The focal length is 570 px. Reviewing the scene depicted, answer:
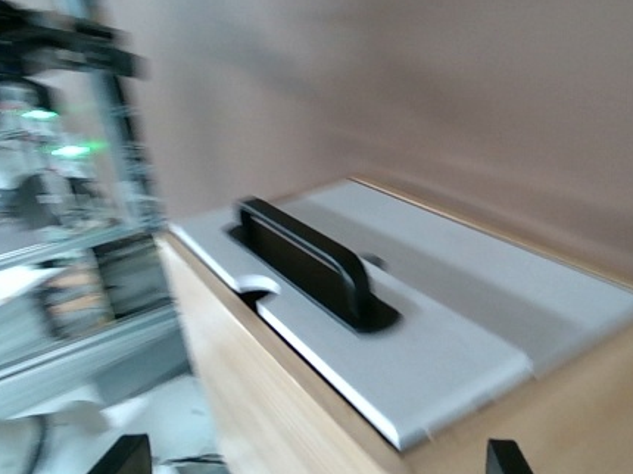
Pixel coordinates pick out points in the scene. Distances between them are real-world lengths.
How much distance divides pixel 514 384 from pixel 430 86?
0.872 ft

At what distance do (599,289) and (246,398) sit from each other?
9.50 inches

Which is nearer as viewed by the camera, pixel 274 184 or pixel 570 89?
pixel 570 89

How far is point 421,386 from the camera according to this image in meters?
0.254

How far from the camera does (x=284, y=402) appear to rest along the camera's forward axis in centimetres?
31.8

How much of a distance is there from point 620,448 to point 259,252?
25.8cm

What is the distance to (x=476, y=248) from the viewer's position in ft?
1.273

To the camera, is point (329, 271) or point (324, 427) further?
point (329, 271)

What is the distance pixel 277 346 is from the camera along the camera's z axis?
318 millimetres

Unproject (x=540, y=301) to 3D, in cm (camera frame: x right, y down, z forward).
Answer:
(12.8, 3.7, 31.5)

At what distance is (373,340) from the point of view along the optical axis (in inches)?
11.50

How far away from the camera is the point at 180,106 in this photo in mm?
1101

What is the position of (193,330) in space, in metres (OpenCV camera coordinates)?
(-0.104, 0.080, 0.493)

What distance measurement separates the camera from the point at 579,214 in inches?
13.84

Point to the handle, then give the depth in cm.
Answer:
(305, 265), 34.5 cm

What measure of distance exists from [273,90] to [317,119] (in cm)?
10.7

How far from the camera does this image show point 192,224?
19.22 inches

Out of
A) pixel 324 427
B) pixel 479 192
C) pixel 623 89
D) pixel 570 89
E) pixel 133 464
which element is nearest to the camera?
pixel 133 464
